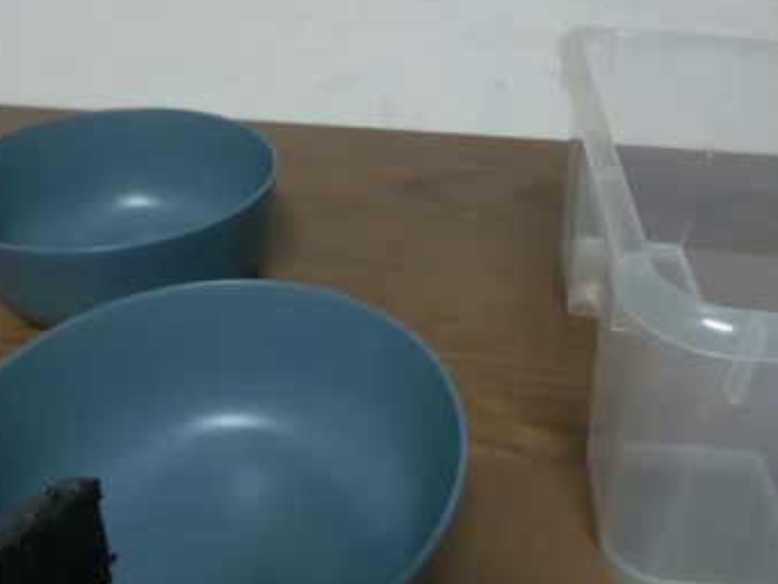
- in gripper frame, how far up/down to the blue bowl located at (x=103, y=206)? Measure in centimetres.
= 10.6 down
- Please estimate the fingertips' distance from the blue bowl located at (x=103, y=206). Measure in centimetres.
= 42.7
